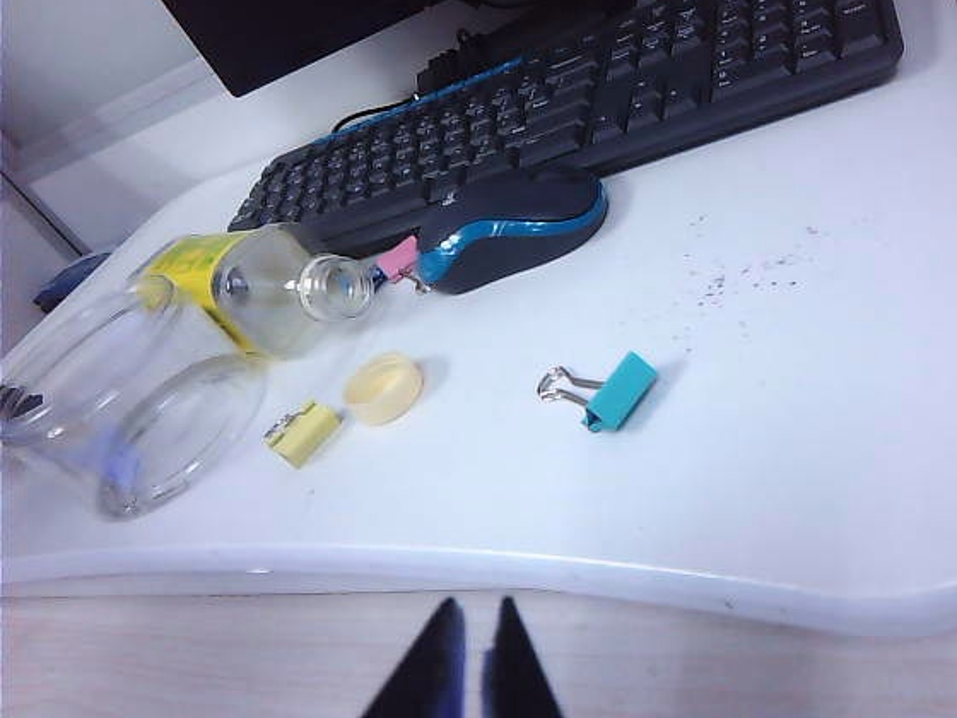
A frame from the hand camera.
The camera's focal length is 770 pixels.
**Would a robot that picked up the black keyboard at x=600, y=77 and carried it to the teal clip need to move it farther from the camera or closer to the camera?**
closer

**To put the pale yellow disc where the teal clip is, should it go right or left in the photo?**
right

**Horizontally in the image, is the black keyboard at x=600, y=77 on the left or the right of the pale yellow disc?**
right

**Is the width of the pale yellow disc under 2 cm?**
no

**The black keyboard at x=600, y=77 remains still. In the picture, must the pale yellow disc travel down or up to get to it?**
up

**The teal clip doesn't move. Which direction in the frame, up or down, does the black keyboard at x=600, y=77 have to travel to reach it?**
down

